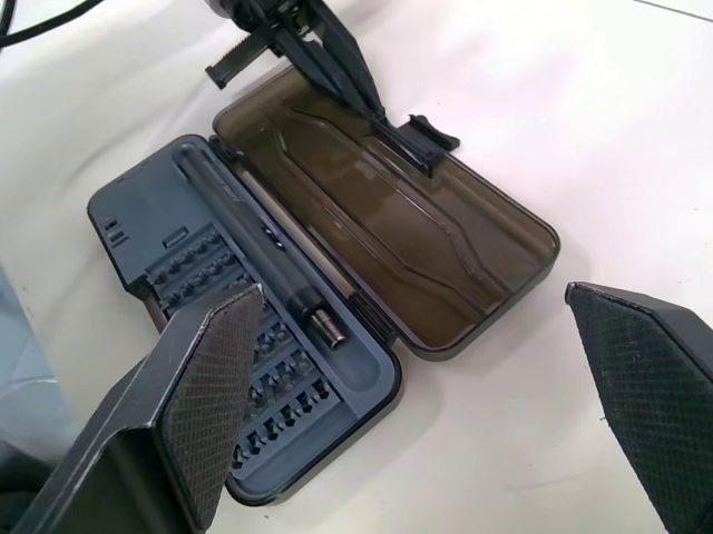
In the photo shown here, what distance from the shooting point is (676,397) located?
65 mm

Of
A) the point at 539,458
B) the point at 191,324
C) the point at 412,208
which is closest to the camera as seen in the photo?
the point at 191,324

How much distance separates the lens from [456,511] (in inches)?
6.18

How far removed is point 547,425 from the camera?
16.3cm

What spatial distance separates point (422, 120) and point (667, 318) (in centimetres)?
19.7

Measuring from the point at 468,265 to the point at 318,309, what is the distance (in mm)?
70

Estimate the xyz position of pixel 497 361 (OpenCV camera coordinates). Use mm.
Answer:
(60, 39, 180)

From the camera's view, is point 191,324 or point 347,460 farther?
point 347,460

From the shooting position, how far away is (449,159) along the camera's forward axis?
0.757ft

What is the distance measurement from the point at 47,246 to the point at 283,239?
0.515 ft

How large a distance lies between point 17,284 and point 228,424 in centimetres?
24.5

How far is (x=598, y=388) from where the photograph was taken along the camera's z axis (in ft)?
0.293

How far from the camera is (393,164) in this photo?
0.780ft

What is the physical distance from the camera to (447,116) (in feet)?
0.827

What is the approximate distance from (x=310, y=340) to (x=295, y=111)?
153mm

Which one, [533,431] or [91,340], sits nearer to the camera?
[533,431]

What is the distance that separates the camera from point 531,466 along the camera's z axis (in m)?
0.158

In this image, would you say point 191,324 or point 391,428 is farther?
point 391,428

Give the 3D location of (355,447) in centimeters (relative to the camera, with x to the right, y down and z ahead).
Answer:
(0.2, 7.3, 17.5)

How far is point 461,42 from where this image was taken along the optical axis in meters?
0.281

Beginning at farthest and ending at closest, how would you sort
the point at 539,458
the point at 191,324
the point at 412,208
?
the point at 412,208, the point at 539,458, the point at 191,324

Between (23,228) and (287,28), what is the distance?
20.6cm

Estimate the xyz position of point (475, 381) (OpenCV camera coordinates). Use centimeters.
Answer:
(5.0, 4.7, 17.8)
